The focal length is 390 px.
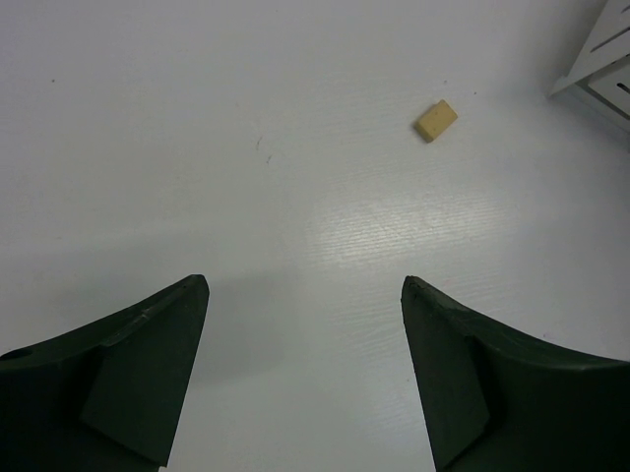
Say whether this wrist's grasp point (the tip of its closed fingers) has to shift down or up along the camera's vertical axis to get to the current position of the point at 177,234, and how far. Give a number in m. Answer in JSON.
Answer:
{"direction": "up", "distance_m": 0.022}

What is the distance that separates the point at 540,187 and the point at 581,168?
0.05 m

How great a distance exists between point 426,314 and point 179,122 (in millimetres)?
281

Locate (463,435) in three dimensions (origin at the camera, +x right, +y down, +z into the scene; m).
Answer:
(0.034, 0.045, 0.089)

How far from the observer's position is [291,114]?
1.092 feet

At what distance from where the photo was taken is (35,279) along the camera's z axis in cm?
30.5

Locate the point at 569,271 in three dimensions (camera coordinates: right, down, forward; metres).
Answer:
(0.238, 0.029, 0.360)

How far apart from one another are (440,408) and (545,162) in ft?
1.10

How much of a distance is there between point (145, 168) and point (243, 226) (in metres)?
0.09

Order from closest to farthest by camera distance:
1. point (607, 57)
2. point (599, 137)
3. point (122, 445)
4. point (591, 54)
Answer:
point (122, 445), point (607, 57), point (591, 54), point (599, 137)

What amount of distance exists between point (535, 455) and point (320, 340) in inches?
10.74

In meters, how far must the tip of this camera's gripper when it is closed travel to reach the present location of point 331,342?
0.20

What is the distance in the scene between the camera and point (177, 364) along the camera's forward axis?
0.12 meters

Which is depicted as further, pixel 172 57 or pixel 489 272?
pixel 489 272

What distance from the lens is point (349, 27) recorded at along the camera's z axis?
34.1cm

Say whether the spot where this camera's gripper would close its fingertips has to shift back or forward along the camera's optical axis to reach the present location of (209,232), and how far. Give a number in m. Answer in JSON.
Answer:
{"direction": "forward", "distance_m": 0.172}

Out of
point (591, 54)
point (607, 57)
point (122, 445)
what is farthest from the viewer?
point (591, 54)

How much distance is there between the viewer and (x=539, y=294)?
356 millimetres

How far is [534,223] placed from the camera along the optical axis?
35.7cm

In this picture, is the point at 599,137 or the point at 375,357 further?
the point at 599,137

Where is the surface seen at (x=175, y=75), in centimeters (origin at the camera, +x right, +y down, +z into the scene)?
(-12.0, -14.0, 32.2)

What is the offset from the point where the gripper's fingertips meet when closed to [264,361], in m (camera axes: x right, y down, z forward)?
(-0.039, 0.085, 0.175)

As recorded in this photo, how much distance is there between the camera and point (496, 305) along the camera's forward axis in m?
0.35

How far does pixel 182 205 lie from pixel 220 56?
13.1 cm

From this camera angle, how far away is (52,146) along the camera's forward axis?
1.014 feet

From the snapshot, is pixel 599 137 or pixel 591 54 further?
pixel 599 137

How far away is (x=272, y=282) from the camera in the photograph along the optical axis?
1.072ft
